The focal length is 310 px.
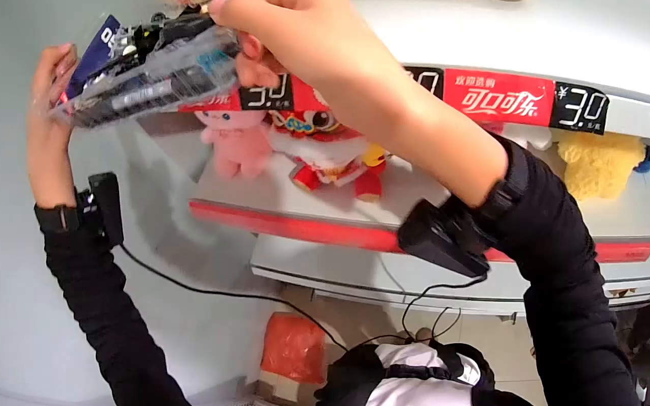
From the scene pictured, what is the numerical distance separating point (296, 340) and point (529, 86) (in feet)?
4.62

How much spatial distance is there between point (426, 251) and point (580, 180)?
0.37 meters

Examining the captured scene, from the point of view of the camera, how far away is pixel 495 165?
0.518ft

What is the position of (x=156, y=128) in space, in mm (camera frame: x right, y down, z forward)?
(-333, -134, 531)

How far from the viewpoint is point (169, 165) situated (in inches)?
23.45

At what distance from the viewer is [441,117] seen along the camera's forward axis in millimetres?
139

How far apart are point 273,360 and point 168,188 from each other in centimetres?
94.5

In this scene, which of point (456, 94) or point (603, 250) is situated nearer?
point (456, 94)

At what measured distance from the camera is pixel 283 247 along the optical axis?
79.7 centimetres

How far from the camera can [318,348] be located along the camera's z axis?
4.296 ft

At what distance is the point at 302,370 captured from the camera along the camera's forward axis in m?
1.24

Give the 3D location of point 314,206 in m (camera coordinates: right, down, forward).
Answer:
(-0.018, 0.006, 0.515)

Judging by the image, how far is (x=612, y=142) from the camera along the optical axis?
0.952ft

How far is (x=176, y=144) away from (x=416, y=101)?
0.55 metres

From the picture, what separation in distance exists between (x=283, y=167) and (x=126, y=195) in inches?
17.81

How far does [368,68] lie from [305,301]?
4.323 feet

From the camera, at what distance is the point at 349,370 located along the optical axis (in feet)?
1.78

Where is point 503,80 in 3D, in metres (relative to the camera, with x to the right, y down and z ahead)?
(0.118, -0.079, 0.169)

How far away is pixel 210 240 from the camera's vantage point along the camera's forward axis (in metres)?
0.95
